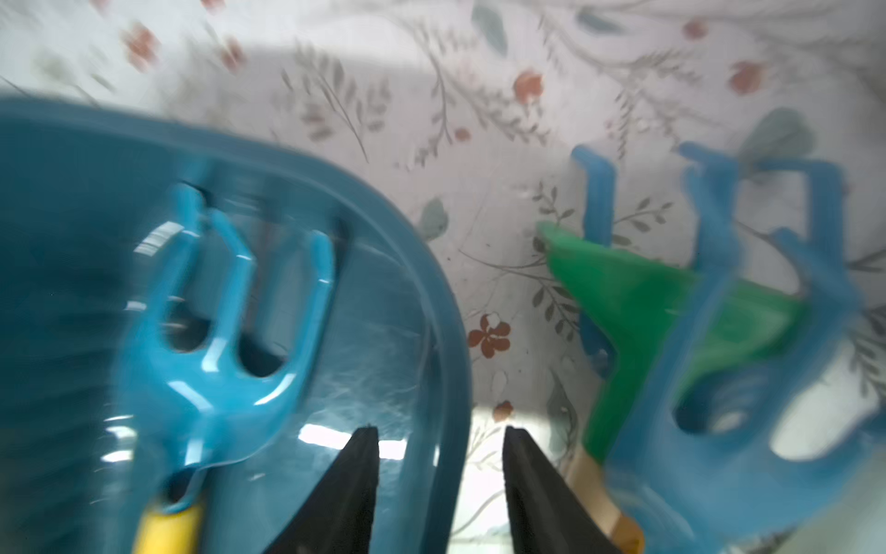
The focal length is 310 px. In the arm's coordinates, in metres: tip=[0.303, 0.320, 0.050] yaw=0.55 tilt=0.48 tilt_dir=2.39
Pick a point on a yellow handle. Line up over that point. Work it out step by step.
Yellow handle: pixel (167, 532)
Going straight down, the gripper lands at: (452, 400)
Gap right in the picture ~ -0.107 m
Gap up in the picture ~ -0.044 m
Picture right, in the arm's axes = (cos(yaw), sin(yaw)) = (cos(0.55), sin(0.55)) = (0.853, 0.523)
Picture up, in the arm's axes = (-sin(yaw), cos(yaw)) = (-0.523, 0.853)
Move = gap right * picture right + gap up * picture up = -0.107 * (0.853, 0.523) + (-0.044) * (-0.523, 0.853) = (-0.068, -0.093) m
Goal = tip + move = (0.303, 0.320) + (-0.068, -0.093) = (0.235, 0.227) m
Length of the move = sqrt((-0.068)**2 + (-0.093)**2) = 0.115 m
Already lined up (within 0.02 m)? 0.115 >= 0.02, so no
